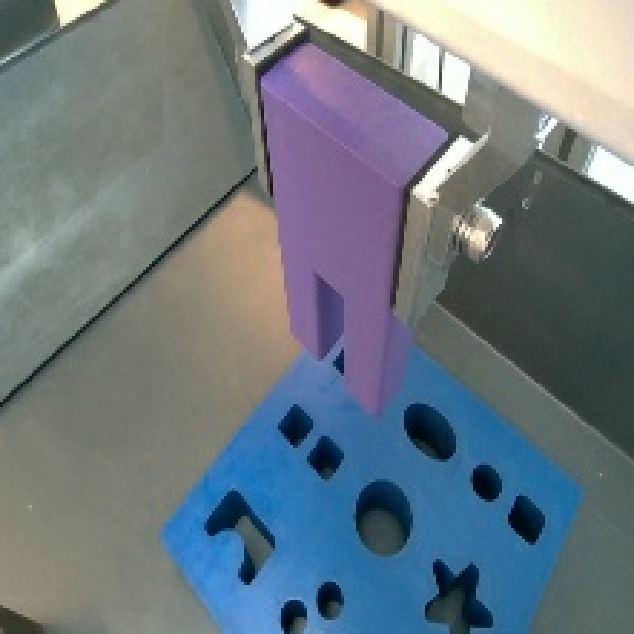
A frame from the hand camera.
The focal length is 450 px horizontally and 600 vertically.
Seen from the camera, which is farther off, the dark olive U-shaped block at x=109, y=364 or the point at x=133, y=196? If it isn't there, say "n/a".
n/a
Locate any block and estimate the distance from the camera (mm). If it isn't there, say "n/a".
x=337, y=228, 137 millimeters
Does the point at x=589, y=523 appear closer to the camera than the point at x=512, y=153 in this picture?
no
